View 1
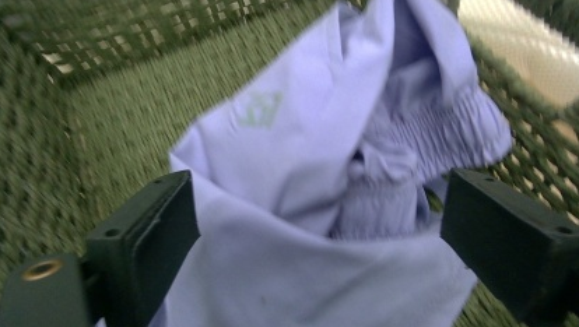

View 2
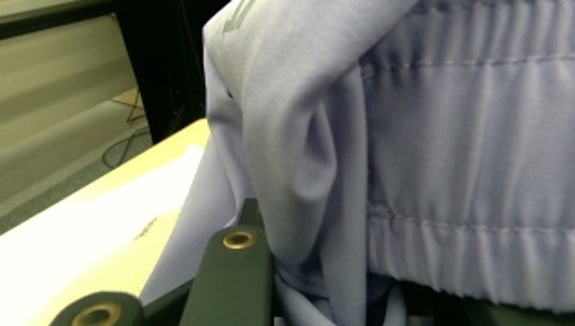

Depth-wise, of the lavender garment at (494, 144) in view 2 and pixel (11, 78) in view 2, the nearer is the lavender garment at (494, 144) in view 2.
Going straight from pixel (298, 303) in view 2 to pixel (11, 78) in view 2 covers 163 centimetres.
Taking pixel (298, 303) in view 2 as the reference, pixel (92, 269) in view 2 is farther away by 34 centimetres.
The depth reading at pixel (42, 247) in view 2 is 44 centimetres.
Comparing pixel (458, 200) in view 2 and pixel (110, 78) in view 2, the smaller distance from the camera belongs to pixel (458, 200) in view 2.
